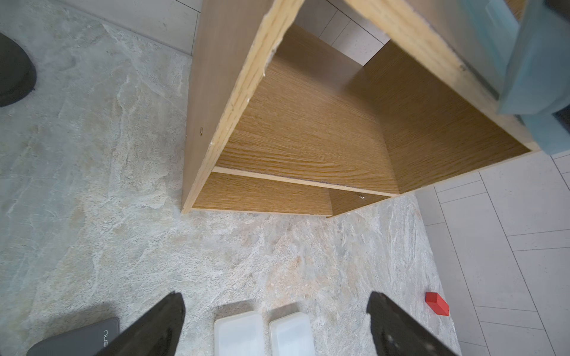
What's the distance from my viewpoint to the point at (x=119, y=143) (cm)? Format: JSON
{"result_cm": 29.5}
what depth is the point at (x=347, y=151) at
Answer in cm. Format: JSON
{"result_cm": 28.3}
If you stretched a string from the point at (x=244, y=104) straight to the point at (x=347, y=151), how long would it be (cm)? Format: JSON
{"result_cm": 20.7}
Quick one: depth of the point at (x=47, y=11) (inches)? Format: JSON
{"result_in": 11.9}
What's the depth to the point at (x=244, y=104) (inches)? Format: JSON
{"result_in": 4.5}
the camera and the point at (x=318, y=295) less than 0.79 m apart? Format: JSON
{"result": true}
